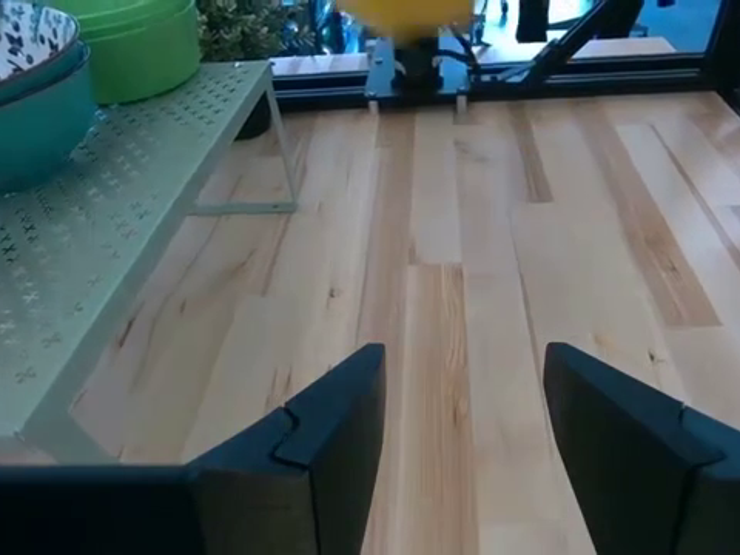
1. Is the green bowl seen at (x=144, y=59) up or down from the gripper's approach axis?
up
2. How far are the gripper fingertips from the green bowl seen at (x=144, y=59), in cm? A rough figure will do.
33 centimetres
